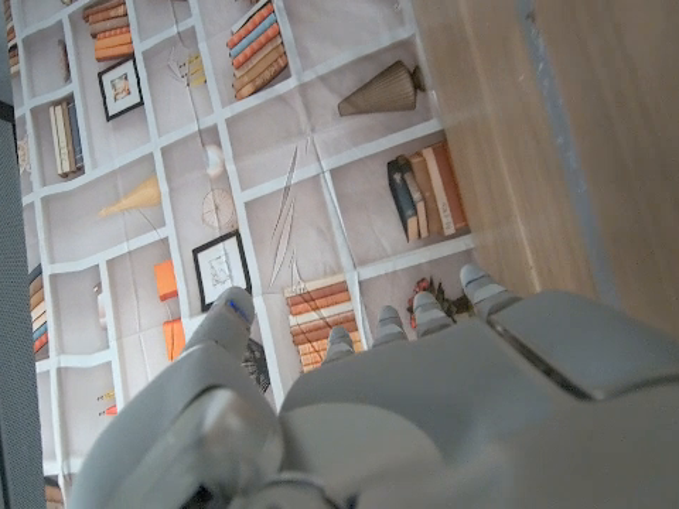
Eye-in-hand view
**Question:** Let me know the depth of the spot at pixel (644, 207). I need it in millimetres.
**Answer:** From the lens, the spot at pixel (644, 207) is about 172 mm away.

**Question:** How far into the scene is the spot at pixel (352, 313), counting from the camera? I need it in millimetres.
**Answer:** From the viewpoint of this photo, the spot at pixel (352, 313) is 484 mm away.

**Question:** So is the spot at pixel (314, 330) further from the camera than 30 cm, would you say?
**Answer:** Yes

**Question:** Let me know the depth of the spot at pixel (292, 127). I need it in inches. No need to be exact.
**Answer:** From the viewpoint of this photo, the spot at pixel (292, 127) is 21 in away.

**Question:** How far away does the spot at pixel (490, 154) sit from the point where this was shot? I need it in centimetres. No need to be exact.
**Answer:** The distance from the camera to the spot at pixel (490, 154) is 35 cm.

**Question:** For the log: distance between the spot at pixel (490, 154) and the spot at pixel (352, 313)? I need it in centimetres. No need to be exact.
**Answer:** From the spot at pixel (490, 154) to the spot at pixel (352, 313) it is 26 cm.

